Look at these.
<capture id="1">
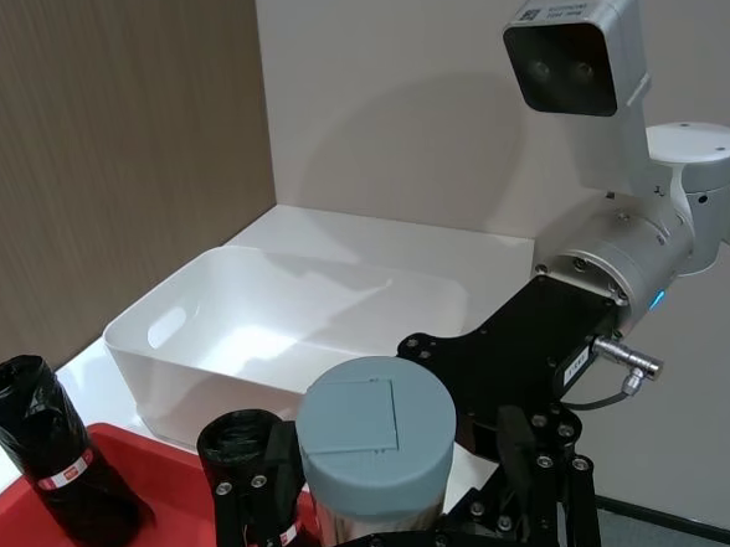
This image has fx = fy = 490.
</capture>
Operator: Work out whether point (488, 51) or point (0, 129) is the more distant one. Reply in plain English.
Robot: point (488, 51)
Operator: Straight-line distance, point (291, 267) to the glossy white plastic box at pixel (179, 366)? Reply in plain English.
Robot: Somewhere around 7.6 in.
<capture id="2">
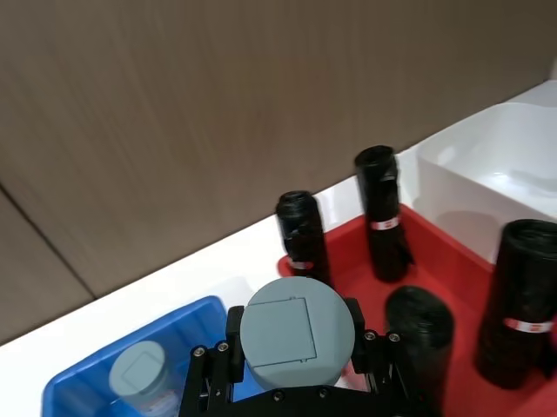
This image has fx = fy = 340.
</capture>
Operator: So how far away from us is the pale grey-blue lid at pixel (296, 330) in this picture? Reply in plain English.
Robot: Depth: 6.1 in.
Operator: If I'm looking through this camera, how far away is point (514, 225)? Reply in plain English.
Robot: It's 9.6 in away.
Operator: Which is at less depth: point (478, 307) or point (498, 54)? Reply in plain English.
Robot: That's point (478, 307).
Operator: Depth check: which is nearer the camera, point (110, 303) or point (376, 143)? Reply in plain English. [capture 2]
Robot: Going with point (110, 303).
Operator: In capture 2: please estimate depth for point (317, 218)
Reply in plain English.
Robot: The depth is 12.6 in.
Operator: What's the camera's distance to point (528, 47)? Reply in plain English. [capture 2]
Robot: Around 26.3 in.
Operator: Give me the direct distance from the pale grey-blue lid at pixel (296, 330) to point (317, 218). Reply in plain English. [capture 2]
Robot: Estimated: 6.8 in.
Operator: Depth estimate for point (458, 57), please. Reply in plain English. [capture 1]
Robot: Maybe 27.8 in.
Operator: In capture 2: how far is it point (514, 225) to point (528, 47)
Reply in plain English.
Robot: The distance is about 24.6 in.
